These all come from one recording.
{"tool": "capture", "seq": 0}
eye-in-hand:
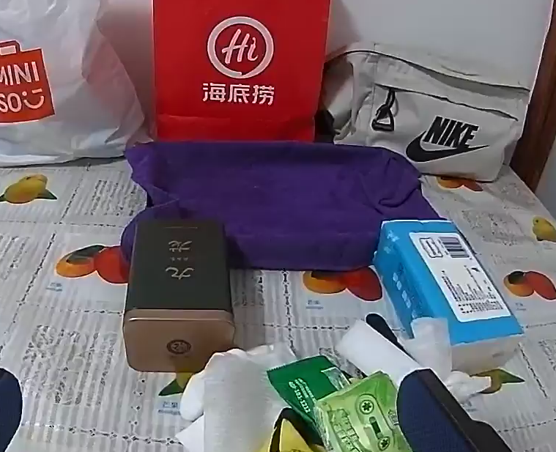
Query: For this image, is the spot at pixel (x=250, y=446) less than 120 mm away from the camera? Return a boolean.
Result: false
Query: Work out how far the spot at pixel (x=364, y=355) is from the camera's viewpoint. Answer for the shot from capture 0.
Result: 307 mm
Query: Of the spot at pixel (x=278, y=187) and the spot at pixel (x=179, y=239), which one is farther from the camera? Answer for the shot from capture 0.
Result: the spot at pixel (x=278, y=187)
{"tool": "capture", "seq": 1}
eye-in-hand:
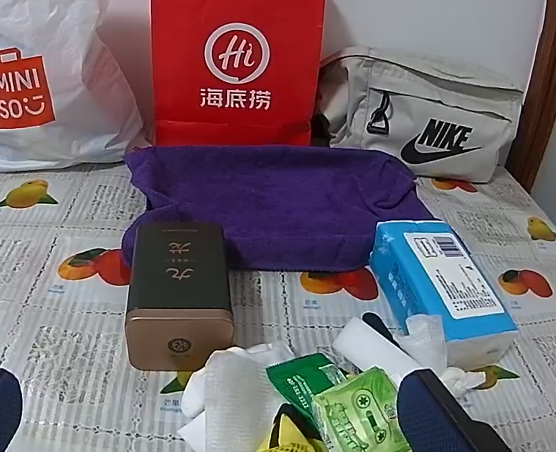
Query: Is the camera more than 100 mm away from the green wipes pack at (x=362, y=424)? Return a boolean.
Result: true
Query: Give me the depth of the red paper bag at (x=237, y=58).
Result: 566 mm
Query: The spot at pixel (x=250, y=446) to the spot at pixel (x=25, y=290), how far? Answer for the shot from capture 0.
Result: 255 mm
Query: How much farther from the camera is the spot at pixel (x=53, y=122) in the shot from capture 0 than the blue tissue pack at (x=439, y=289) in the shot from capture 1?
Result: 111 mm
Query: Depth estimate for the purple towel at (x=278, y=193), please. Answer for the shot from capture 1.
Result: 574 mm
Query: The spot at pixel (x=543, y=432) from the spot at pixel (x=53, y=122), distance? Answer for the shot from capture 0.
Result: 623 mm
